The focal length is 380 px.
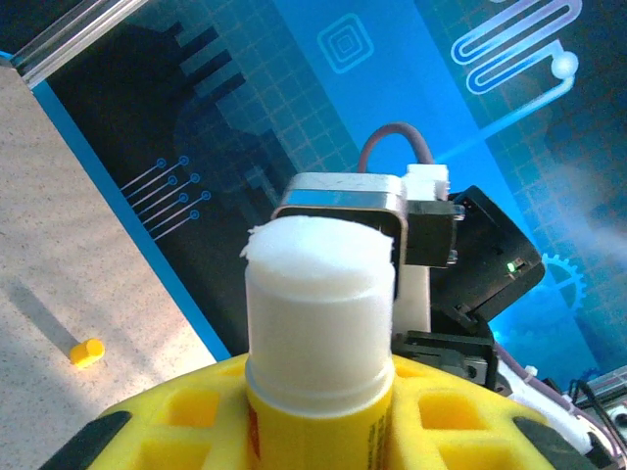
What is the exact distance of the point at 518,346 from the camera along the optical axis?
716mm

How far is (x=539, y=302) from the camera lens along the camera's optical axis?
27.29 inches

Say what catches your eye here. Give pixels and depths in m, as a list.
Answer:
- small yellow cap [85, 353]: 0.428 m

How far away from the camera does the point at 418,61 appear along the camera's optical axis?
2.040ft

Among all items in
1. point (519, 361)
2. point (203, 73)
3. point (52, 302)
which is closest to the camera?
point (52, 302)

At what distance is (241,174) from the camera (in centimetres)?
68.9

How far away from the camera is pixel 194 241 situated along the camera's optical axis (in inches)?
28.40

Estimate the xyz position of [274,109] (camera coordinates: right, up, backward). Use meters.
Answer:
(-0.067, 0.217, -0.660)

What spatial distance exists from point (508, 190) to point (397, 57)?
0.295 m

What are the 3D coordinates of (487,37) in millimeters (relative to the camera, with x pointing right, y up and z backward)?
(279, 315, -604)

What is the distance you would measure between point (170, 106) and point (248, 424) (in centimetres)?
70.3

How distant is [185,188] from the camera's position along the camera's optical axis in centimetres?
70.2

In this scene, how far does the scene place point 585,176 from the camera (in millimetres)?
637

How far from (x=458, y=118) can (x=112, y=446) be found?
2.228ft

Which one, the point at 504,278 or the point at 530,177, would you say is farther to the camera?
the point at 530,177

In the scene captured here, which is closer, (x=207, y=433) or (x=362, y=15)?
(x=207, y=433)

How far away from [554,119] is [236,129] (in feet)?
1.758

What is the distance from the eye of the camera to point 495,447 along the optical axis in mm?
58
